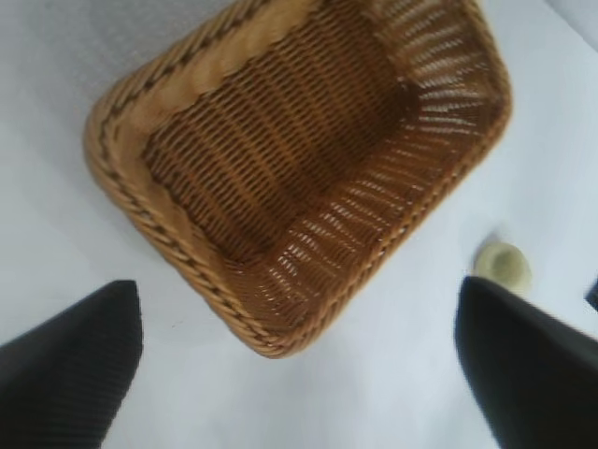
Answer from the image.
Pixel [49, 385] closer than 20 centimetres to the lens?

yes

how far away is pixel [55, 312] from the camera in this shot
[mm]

roughly 315 millimetres

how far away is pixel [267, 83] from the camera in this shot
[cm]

roughly 36.0 centimetres

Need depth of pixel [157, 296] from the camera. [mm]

roughly 354 millimetres

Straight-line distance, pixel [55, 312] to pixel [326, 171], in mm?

roughly 221 millimetres

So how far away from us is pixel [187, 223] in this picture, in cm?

roughly 33.0 centimetres

